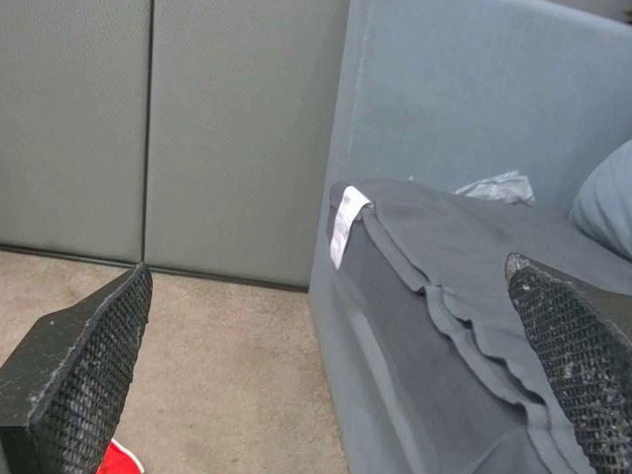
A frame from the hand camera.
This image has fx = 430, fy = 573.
Tell me the distance from the camera to the point at [190, 134]. In mm, please.
Somewhere near 975 mm.
dist the point at [115, 225] to the point at [349, 280] (mm)?
696 mm
Is the separation between the point at [115, 225] and the camera under 2000 mm?
yes
Estimate, in the real 3D scene, the distance from the point at [567, 462] to the point at [537, 215]. In mm, please.
My estimate is 584 mm.
In this photo, does the point at [388, 203] lie less than 300 mm from the point the shot was taken from?
no
Is the gap between the camera and the point at [567, 462] smaller than 600 mm?
yes
Say which is nearer to the lens: the point at [537, 215] or the point at [349, 280].
I'd say the point at [349, 280].
How far is the point at [522, 106] from me, looking through this camera (mm)?
Depth: 840 mm.
